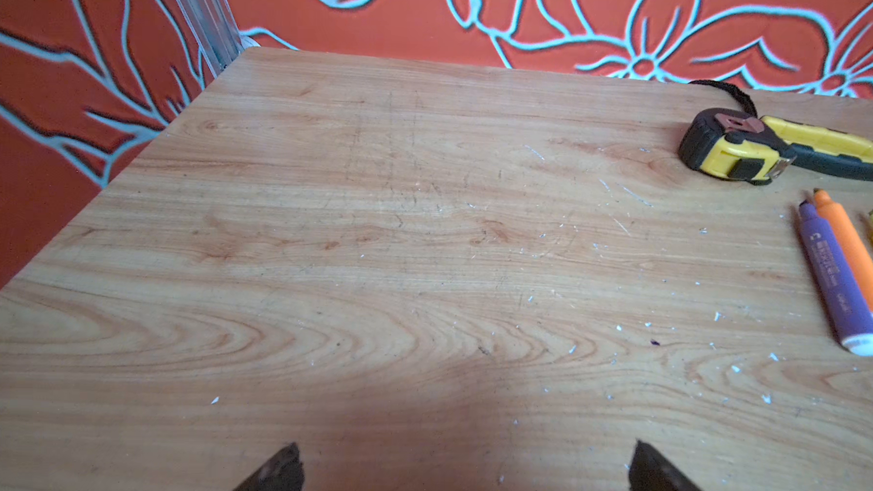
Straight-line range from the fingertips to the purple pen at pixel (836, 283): 0.268 metres.
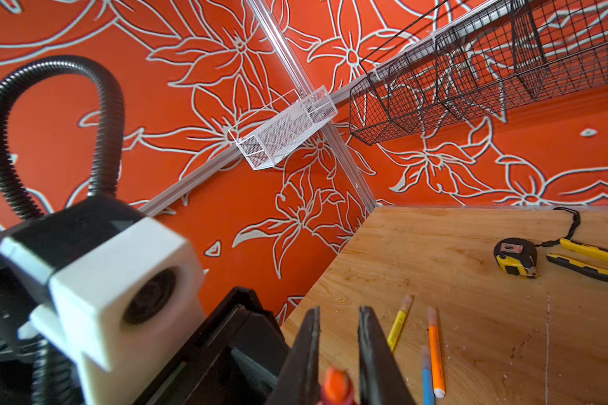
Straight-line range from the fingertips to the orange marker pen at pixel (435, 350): 0.425 metres.
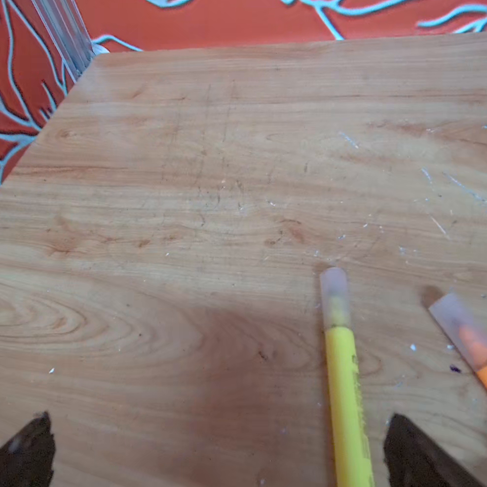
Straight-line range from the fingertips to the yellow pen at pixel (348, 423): 0.096 metres.
